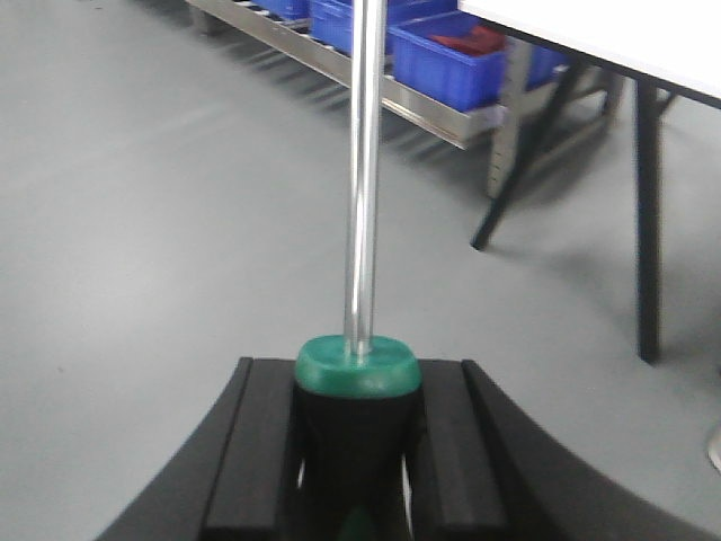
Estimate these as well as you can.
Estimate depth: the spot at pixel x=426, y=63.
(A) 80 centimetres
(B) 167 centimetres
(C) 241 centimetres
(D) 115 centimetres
B
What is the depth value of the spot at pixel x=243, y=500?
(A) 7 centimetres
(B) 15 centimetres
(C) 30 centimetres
A
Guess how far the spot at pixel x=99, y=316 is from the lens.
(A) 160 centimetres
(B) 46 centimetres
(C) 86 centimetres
A
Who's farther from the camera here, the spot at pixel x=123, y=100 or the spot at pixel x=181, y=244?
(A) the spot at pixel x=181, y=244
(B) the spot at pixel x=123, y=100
B
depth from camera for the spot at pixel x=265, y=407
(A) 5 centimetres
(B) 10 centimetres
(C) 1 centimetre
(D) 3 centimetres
B
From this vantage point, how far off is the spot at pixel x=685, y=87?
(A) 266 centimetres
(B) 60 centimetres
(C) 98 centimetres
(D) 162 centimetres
C
